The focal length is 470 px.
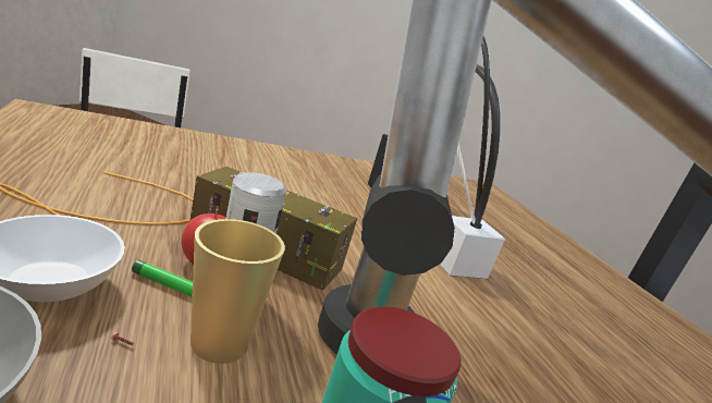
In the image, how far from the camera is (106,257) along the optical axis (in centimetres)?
46.4

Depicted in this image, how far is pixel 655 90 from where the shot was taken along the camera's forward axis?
397 mm

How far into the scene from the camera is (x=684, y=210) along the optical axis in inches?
47.50

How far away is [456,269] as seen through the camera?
2.279 feet

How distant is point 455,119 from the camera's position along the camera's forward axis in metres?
0.397

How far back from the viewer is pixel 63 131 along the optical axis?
0.801 meters

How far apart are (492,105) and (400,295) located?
314 mm

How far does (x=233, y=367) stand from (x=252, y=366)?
1.7 centimetres

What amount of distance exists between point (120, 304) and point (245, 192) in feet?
0.531

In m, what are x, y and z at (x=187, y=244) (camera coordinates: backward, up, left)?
(-0.506, -0.047, 0.184)

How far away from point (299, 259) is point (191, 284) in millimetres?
135

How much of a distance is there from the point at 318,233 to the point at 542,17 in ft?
1.010

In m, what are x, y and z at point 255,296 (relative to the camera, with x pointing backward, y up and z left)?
(-0.383, -0.078, 0.083)

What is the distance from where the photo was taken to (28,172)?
0.628 metres

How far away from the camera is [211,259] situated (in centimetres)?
36.0

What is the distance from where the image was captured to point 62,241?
0.472 meters

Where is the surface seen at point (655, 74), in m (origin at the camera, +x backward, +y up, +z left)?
(-0.390, 0.100, -0.236)
